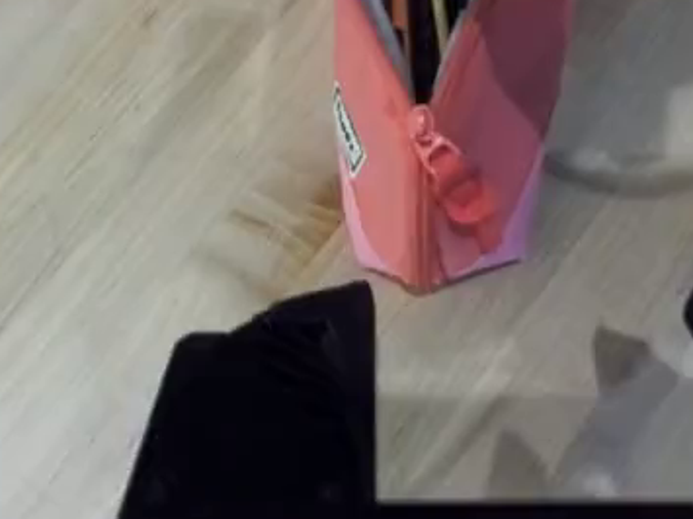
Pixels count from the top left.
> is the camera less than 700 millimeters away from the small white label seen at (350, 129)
yes
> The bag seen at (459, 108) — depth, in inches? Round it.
9 inches
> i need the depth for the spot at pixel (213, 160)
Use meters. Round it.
0.34 meters
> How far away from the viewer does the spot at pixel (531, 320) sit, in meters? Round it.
0.31 meters
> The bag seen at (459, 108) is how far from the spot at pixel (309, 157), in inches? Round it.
4 inches
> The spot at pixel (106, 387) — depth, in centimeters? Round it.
32 centimeters
